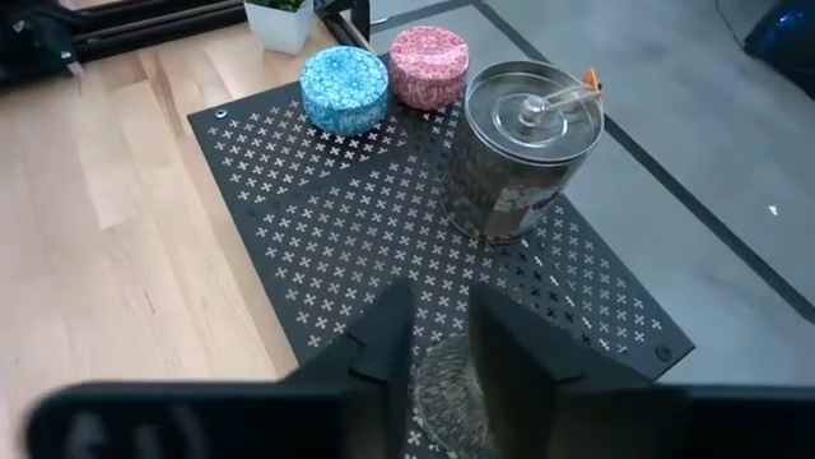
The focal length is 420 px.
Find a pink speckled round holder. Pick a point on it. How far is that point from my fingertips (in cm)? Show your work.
Where the fingertips would meet: at (446, 299), depth ≈ 10.9 cm
Pink speckled round holder: at (428, 65), depth ≈ 30.1 cm
Ahead = object depth - fingertip depth = 30.1 - 10.9 = 19.2 cm
Right of the fingertips ≈ 0.6 cm
Down from the fingertips ≈ -13.8 cm
Total distance = √(ahead² + right² + down²) = √(19.2² + 0.6² + (-13.8)²) = 23.7 cm
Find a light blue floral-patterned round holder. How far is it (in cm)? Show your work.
Pixel: (344, 77)
Opposite edges: (341, 46), (348, 135)
Size in the image = √((348 - 341)² + (135 - 46)²) = 89 px
Physical size ≈ 6.7 cm
Distance from the camera = focal length · physical size / size in the image = 420 · 6.7 / 89 = 31.6 cm
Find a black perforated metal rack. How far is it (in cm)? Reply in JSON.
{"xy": [347, 228], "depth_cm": 27.5}
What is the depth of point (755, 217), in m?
1.517
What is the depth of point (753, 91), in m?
1.884
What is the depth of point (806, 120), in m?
1.817
